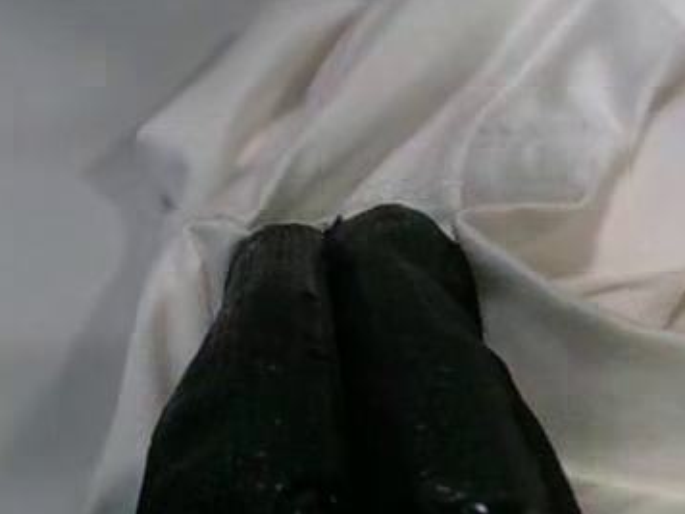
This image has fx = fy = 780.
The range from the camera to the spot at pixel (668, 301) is 10.6 cm.
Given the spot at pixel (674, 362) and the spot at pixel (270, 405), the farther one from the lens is the spot at pixel (674, 362).
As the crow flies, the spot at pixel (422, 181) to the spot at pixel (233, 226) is 2.6 cm.
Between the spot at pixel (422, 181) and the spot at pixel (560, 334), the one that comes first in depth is the spot at pixel (560, 334).
